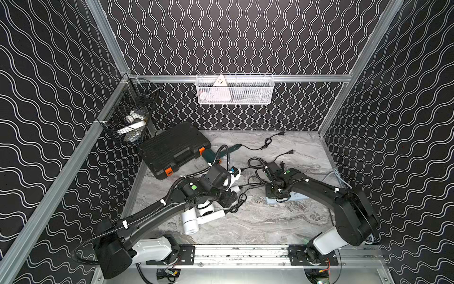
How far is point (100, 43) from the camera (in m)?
0.766
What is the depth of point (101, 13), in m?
0.727
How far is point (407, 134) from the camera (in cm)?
108.4
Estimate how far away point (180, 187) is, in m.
0.521
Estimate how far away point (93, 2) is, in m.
0.688
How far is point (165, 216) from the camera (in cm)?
46.9
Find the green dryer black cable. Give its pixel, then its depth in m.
(268, 141), 1.174 m
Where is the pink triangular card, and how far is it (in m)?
(220, 91), 0.874 m
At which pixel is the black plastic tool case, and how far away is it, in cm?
(164, 152), 102.4 cm
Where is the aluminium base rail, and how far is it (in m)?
(209, 256), 0.768 m
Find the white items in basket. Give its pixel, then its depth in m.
(136, 123), 0.777 m
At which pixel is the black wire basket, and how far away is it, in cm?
(126, 120), 85.4 cm
